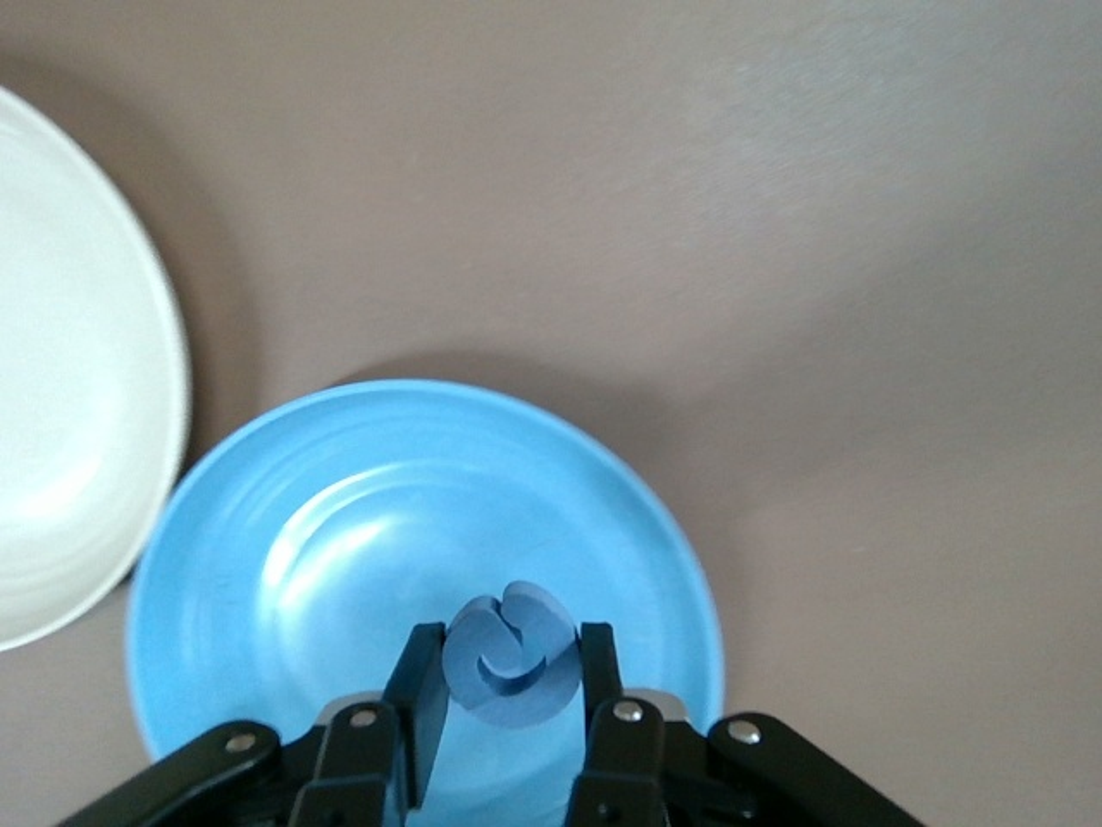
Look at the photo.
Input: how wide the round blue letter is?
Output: about 1.1 in
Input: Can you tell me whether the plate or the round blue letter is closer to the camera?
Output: the round blue letter
